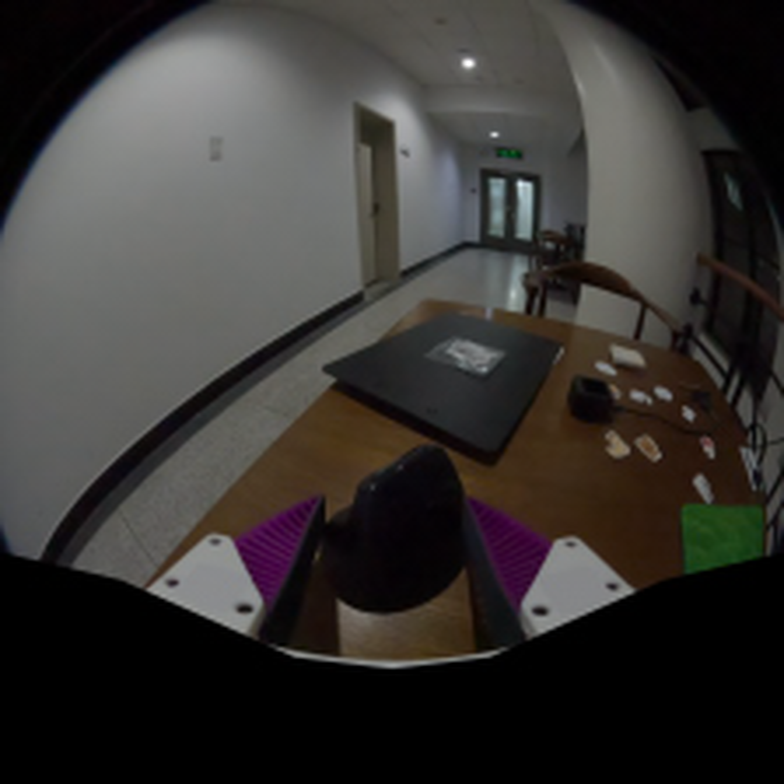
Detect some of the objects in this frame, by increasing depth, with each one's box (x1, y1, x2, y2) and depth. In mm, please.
- black square device: [567, 374, 616, 424]; 286 mm
- black flat board: [322, 315, 560, 455]; 360 mm
- white box: [609, 343, 644, 368]; 387 mm
- clear plastic packet: [427, 336, 504, 378]; 390 mm
- wooden chair: [522, 262, 682, 350]; 821 mm
- wooden chair: [532, 231, 570, 270]; 3711 mm
- glass double door: [480, 172, 539, 252]; 5218 mm

